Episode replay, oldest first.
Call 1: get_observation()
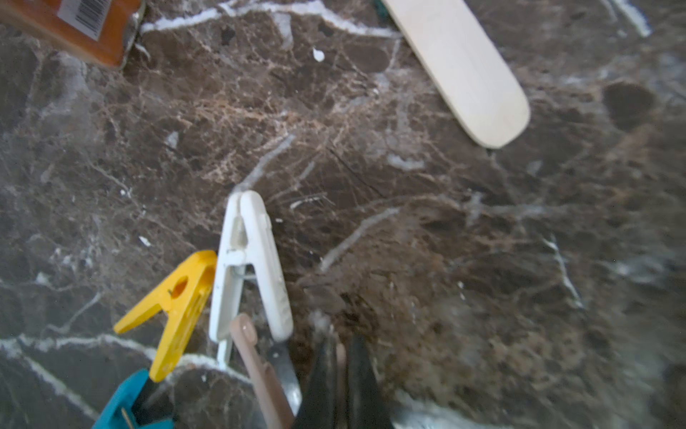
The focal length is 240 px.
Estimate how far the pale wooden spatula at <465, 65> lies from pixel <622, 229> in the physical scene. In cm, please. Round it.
8
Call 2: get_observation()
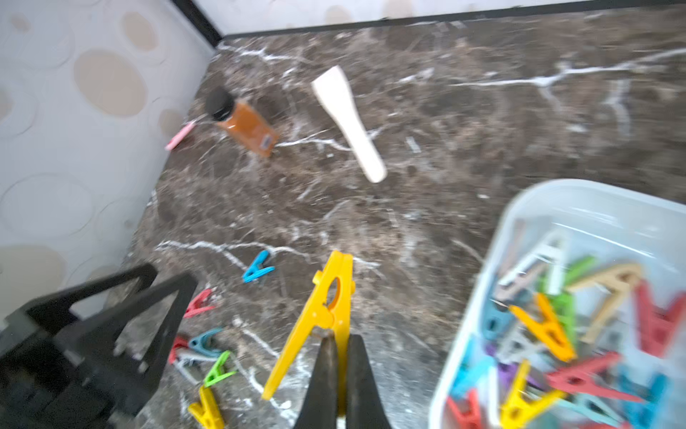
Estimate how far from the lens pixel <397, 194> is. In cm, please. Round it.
31
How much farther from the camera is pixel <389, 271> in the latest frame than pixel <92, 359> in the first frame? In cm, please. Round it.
16
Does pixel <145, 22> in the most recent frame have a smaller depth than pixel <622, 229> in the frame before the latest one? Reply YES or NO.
NO.
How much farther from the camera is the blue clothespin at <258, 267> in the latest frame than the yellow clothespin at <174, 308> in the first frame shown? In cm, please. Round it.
24
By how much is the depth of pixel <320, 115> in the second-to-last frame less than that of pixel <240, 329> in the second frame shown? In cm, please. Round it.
22
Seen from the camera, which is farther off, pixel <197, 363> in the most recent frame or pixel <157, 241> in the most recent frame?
pixel <157, 241> in the most recent frame
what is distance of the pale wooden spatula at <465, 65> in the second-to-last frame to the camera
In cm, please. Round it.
10
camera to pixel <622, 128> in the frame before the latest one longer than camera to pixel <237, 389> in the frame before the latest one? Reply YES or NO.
NO.
